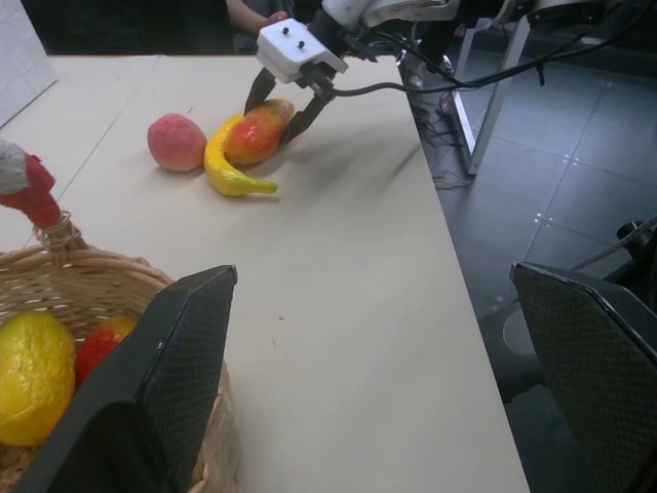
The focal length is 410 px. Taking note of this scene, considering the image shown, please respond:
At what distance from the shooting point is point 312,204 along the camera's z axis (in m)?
0.424

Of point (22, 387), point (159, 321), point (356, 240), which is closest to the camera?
point (159, 321)

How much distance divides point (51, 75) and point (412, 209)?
1.934 ft

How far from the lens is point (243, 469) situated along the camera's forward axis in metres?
0.246

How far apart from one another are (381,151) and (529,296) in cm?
41.9

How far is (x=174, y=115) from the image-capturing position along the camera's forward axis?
438 millimetres

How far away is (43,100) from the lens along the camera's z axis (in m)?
0.595

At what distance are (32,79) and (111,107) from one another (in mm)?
114

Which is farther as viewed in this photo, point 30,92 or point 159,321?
point 30,92

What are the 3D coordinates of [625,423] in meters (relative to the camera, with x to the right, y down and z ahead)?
(0.048, 0.028, 0.063)

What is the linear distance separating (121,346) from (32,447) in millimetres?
248

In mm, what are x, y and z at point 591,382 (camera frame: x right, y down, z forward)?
(47, 24, 71)

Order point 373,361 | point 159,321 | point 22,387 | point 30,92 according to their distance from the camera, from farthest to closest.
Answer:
point 30,92 → point 373,361 → point 22,387 → point 159,321

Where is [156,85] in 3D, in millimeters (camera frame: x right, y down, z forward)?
(-269, -255, 632)

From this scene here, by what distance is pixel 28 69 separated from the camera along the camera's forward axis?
0.558 metres

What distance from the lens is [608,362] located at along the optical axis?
6.7cm

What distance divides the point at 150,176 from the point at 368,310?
0.984ft

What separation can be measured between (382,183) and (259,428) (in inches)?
11.29

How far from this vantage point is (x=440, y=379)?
0.966ft

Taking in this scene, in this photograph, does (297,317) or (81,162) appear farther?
(81,162)

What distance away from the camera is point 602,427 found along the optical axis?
0.225 feet

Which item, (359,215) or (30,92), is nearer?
(359,215)

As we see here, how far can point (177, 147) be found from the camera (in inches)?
17.02
